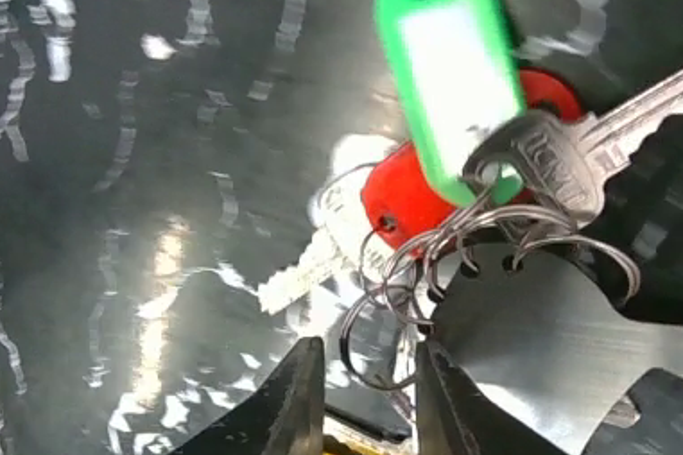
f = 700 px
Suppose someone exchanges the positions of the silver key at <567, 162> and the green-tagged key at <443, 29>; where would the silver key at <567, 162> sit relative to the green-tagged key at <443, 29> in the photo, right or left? left
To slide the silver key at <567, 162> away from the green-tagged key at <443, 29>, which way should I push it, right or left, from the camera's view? right
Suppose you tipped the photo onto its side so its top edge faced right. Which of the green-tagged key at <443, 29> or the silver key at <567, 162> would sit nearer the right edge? the green-tagged key
